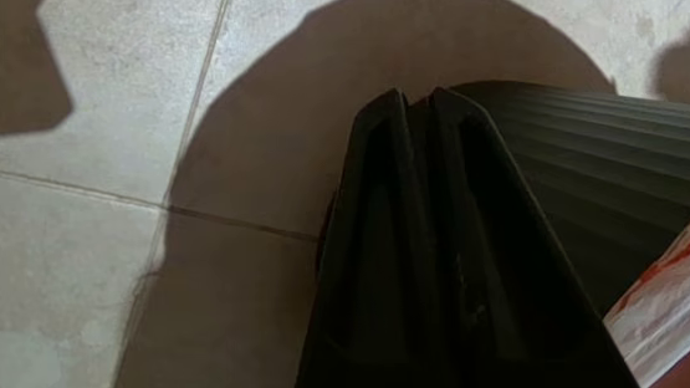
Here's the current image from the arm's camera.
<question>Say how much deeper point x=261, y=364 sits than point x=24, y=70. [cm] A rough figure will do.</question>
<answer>roughly 9 centimeters</answer>
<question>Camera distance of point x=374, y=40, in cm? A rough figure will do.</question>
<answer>roughly 41 centimeters</answer>
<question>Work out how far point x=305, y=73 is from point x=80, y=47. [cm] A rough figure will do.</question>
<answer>roughly 11 centimeters</answer>
